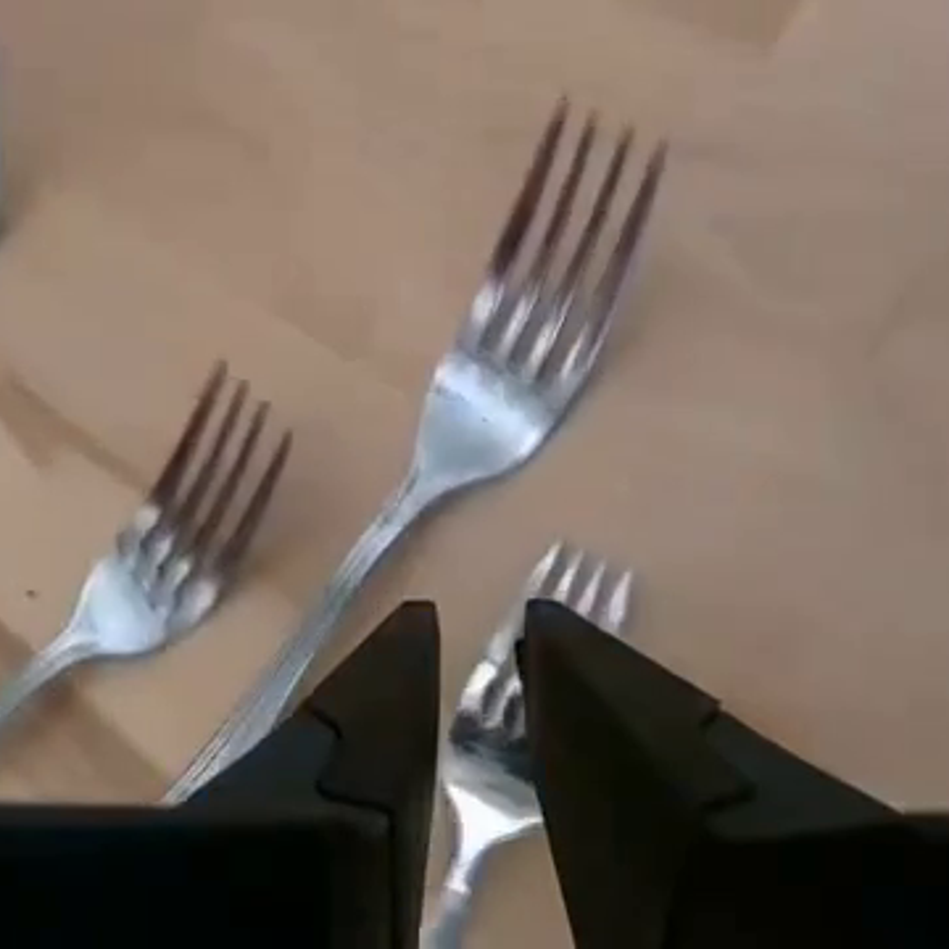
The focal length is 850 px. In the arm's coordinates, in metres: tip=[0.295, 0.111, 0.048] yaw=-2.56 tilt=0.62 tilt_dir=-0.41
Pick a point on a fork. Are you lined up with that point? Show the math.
Fork: pixel (483, 707)
Where the gripper would land if lowered vertically: (566, 616)
Offset right in the picture ≈ -0.016 m
Offset up in the picture ≈ -0.017 m
Picture right, in the arm's axes = (cos(yaw), sin(yaw)) = (cos(-2.56), sin(-2.56)) = (-0.836, -0.549)
Picture up, in the arm's axes = (-sin(yaw), cos(yaw)) = (0.549, -0.836)
Move = offset right × picture right + offset up × picture up = -0.016 × (-0.836, -0.549) + (-0.017) × (0.549, -0.836) = (0.004, 0.023) m
New position = tip + move = (0.295, 0.111) + (0.004, 0.023) = (0.299, 0.134) m
Distance to move = √(0.004² + 0.023²) = 0.023 m
Lined up (within 0.02 m)? 0.023 ≥ 0.02, so no
